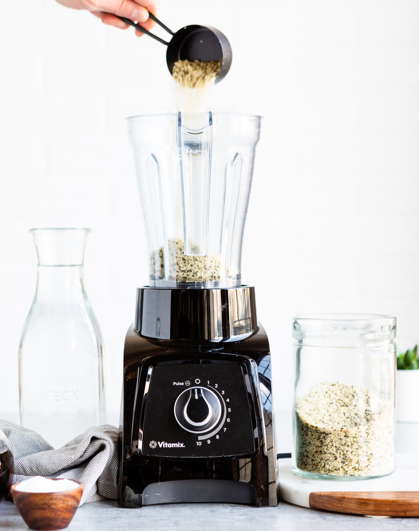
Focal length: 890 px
Find the true width of the black measuring cup. In cm, please. Tell me briefly.
For the black measuring cup, the width is 5.6 centimetres.
how long is the glass carafe seen at (60, 343)
In cm, please. Use a full sentence.
The physical length of the glass carafe seen at (60, 343) comes to roughly 23.3 centimetres.
Determine whether the control dial is narrower than 2 centimetres. Answer yes or no.
no
Which object lies further away from the lens, the control dial or the glass carafe seen at (60, 343)? Use a full sentence.
Comparing the glass carafe seen at (60, 343) and the control dial, the more distant object is the glass carafe.
How wide do my fingers need to spread to hold the glass carafe seen at (60, 343), in cm? Use a full sentence.
Edge to edge, the glass carafe seen at (60, 343) spans 8.9 centimetres.
